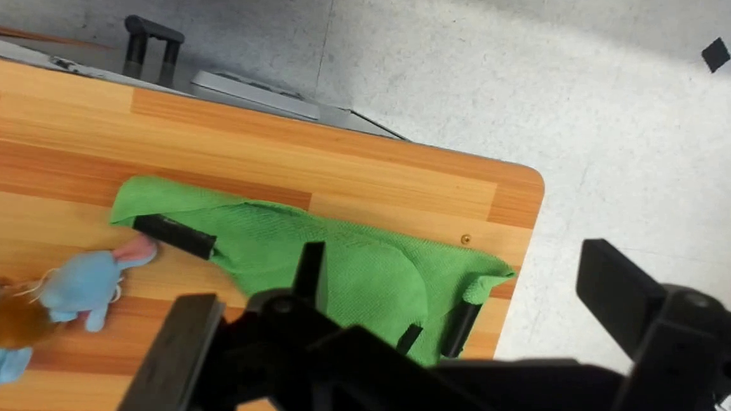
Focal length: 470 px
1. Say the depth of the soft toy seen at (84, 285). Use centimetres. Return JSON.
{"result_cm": 29.7}
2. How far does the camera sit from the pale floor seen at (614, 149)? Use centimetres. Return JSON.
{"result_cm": 101.0}
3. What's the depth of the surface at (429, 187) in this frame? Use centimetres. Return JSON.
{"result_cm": 32.9}
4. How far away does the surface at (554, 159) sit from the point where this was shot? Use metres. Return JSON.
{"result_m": 0.993}
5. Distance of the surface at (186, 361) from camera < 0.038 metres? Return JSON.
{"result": false}
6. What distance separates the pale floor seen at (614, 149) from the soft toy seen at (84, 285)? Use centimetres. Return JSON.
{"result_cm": 103.0}
